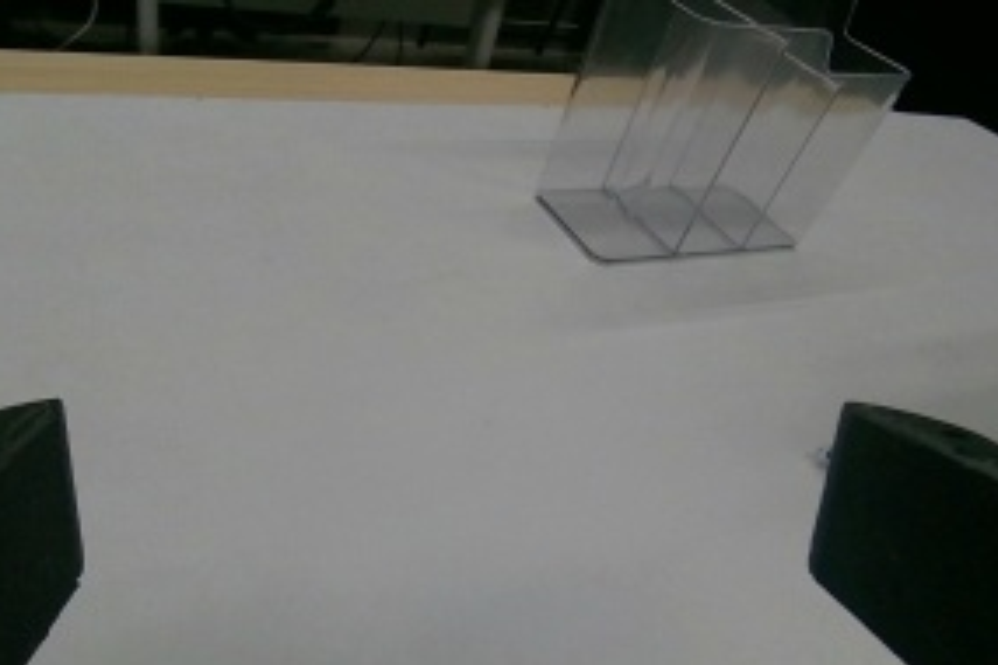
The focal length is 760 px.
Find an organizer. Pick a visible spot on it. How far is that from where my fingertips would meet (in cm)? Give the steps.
Where the fingertips would meet: at (464, 433), depth ≈ 11.2 cm
Organizer: at (726, 106), depth ≈ 29.2 cm
Forward = object depth - fingertip depth = 29.2 - 11.2 = 18.0 cm
Right of the fingertips ≈ 11.8 cm
Down from the fingertips ≈ -12.3 cm
Straight-line distance = sqrt(forward^2 + right^2 + down^2) = sqrt(18.0^2 + 11.8^2 + (-12.3)^2) = 24.8 cm
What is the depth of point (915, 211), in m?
0.44
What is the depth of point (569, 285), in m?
0.31
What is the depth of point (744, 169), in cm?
32.2
